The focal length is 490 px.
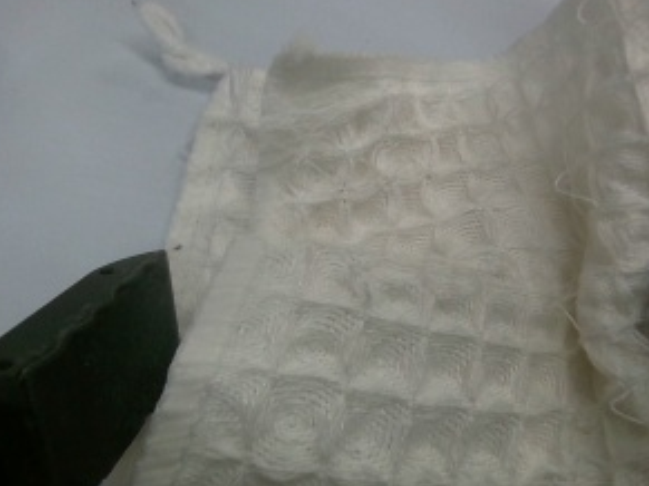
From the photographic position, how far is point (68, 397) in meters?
0.064

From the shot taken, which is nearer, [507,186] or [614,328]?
[614,328]

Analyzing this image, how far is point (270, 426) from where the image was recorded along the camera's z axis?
8.1cm

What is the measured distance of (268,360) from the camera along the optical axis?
0.085m

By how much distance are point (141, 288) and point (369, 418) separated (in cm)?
4.4

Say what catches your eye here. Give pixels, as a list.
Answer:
- loose thread [170,34]
- cloth [404,308]

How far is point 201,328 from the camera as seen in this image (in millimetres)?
89

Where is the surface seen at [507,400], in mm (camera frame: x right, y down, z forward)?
(37, 31, 94)

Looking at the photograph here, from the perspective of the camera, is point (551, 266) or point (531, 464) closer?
point (531, 464)

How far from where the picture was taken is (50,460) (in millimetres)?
62

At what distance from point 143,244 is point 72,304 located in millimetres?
41

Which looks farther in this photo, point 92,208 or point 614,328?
point 92,208

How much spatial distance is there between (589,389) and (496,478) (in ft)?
0.092

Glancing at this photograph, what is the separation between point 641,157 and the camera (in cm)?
9.0

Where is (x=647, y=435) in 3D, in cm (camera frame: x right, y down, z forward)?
(6.0, 3.6, 8.4)

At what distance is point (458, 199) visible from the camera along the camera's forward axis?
124 mm

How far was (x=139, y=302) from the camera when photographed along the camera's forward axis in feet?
0.262

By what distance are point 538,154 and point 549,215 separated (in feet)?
0.066
